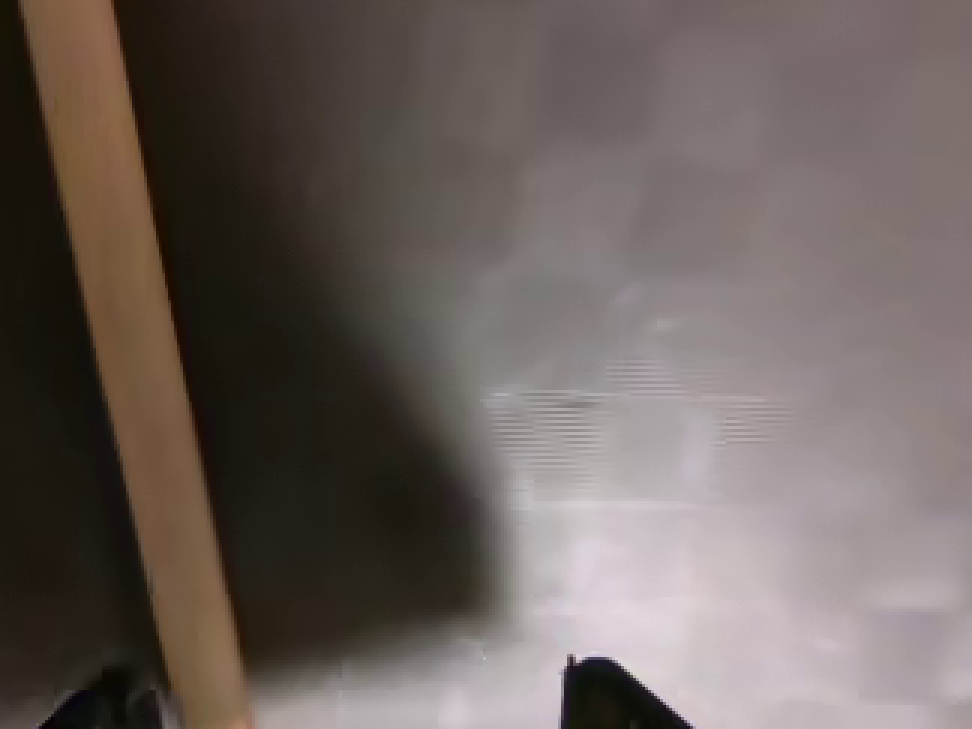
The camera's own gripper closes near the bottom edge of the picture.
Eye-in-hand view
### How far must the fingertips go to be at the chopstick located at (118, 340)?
4.2 centimetres

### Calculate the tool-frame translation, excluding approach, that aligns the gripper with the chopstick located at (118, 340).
2.2 centimetres to the left, 3.2 centimetres up

